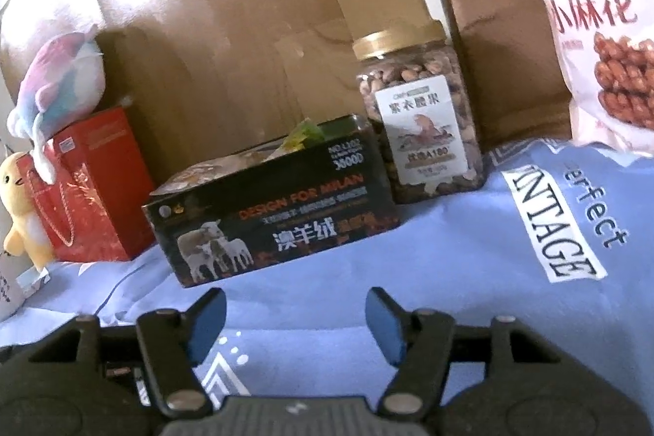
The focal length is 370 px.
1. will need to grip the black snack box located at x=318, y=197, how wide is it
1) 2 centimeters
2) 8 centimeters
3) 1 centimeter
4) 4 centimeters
2
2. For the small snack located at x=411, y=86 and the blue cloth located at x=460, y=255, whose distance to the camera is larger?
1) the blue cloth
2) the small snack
2
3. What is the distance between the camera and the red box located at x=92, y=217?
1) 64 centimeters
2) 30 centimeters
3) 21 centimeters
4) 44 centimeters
4
